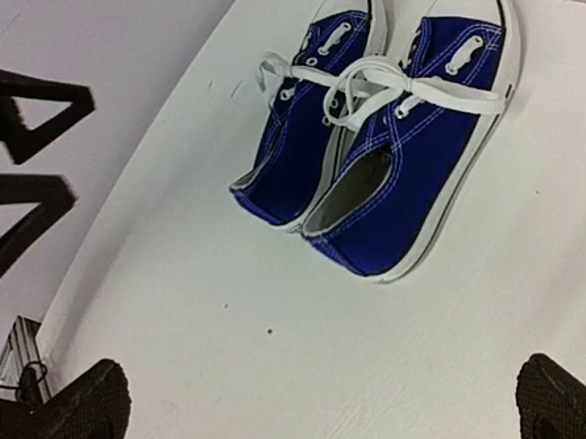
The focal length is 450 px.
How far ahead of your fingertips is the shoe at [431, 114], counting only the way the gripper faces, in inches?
The approach depth from the fingertips to the shoe at [431, 114] is about 8.4 inches.

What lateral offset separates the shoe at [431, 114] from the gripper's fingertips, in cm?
Lining my fingers up with the shoe at [431, 114] takes a sideways move of 6.9 centimetres to the right.

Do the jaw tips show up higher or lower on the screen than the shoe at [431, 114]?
The jaw tips are lower in the picture.

